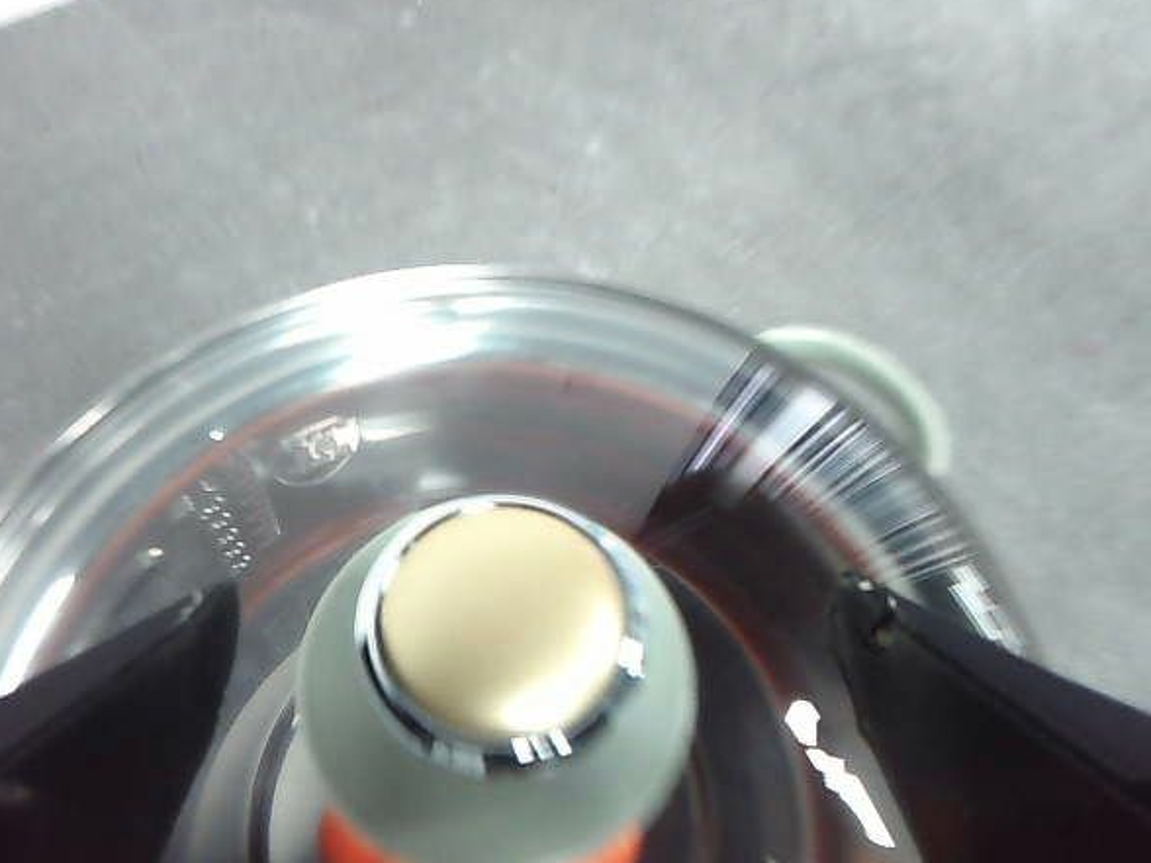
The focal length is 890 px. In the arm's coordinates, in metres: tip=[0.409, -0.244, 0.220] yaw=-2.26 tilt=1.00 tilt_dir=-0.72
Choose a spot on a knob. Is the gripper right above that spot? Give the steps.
Knob: at (488, 862)
Where the gripper would land: (535, 638)
Error right in the image ≈ -0.007 m
Error up in the image ≈ -0.028 m
Image right, in the arm's axes = (cos(yaw), sin(yaw)) = (cos(-2.26), sin(-2.26)) = (-0.636, -0.772)
Image up, in the arm's axes = (-sin(yaw), cos(yaw)) = (0.772, -0.636)
Move = error right * image right + error up * image up = -0.007 * (-0.636, -0.772) + (-0.028) * (0.772, -0.636) = (-0.017, 0.023) m
Target = tip + move = (0.409, -0.244) + (-0.017, 0.023) = (0.392, -0.221) m
Length of the move = sqrt((-0.017)^2 + 0.023^2) = 0.029 m
Lined up (within 0.02 m)? 0.029 >= 0.02, so no
